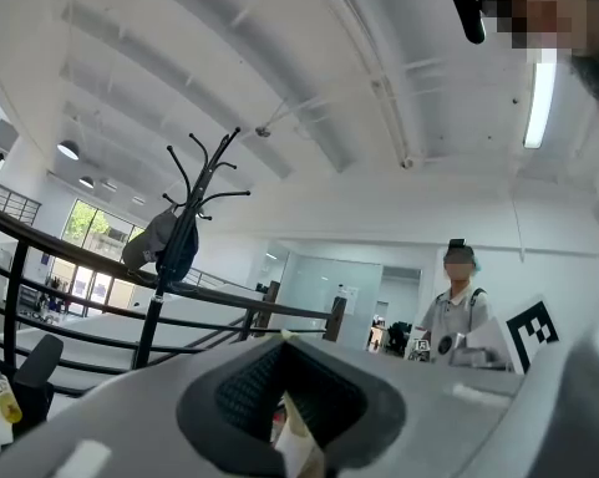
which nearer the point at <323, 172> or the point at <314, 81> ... the point at <314, 81>
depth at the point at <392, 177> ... 2.91 metres
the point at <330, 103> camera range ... 2.30 metres
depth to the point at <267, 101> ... 2.47 metres
